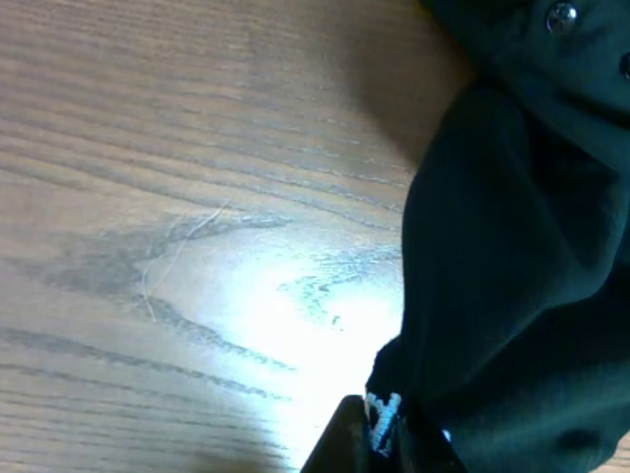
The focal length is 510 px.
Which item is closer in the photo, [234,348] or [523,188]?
[523,188]

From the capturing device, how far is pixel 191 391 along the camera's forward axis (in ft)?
0.82

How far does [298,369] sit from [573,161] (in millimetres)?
157

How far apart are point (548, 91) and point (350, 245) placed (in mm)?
108

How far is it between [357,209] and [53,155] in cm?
13.4

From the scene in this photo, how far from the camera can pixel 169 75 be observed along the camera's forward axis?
0.740 feet

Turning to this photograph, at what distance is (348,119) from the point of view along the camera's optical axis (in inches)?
8.74

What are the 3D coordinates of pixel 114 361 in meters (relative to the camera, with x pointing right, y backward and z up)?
(-0.093, -0.250, -0.059)

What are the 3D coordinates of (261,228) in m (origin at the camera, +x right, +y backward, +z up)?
(-0.023, -0.234, 0.003)

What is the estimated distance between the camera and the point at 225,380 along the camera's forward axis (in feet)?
0.81

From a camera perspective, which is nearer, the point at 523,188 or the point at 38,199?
the point at 523,188

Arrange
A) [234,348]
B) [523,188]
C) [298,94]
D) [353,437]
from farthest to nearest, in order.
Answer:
[234,348] → [298,94] → [523,188] → [353,437]

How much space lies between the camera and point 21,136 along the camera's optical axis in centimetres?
23.5

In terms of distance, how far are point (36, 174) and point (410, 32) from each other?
0.17 metres

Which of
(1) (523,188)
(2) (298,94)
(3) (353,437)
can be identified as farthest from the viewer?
(2) (298,94)

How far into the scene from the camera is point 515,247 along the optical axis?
0.18 m

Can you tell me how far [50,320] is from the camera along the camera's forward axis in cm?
24.9

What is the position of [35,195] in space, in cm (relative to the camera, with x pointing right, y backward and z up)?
(-12.1, -23.9, 1.8)

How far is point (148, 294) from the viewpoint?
24.3cm

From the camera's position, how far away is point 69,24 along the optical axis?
0.739 feet

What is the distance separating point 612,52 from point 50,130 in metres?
0.24

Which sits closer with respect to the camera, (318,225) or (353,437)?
(353,437)

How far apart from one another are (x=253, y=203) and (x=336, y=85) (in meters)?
0.06
